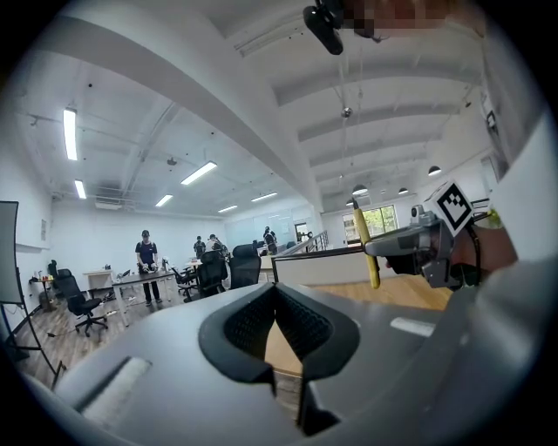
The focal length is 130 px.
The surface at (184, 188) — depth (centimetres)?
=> About 462.7 cm.
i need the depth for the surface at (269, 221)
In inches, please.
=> Estimated at 245.6 in.
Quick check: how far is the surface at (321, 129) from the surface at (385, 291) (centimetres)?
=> Roughly 392.9 cm.
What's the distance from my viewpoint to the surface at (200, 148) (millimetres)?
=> Roughly 2923 mm from the viewpoint.
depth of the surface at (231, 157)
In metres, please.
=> Its depth is about 3.700 m.
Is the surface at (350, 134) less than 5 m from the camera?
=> Yep.
